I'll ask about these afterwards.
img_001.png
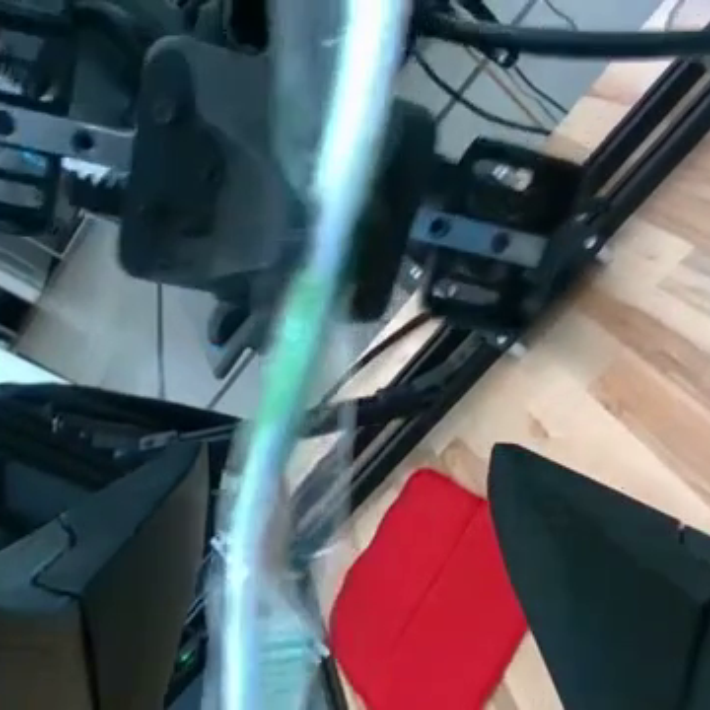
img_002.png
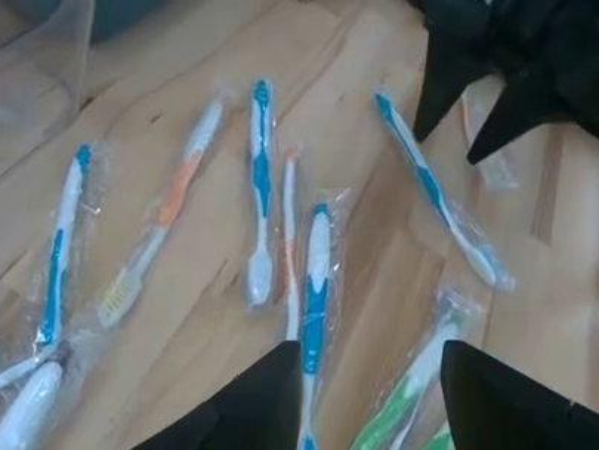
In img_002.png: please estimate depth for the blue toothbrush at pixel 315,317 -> 28.1 centimetres
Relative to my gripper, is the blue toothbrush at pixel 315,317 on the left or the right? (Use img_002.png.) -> left
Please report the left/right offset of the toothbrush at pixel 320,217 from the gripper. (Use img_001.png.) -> 0.6 centimetres to the left
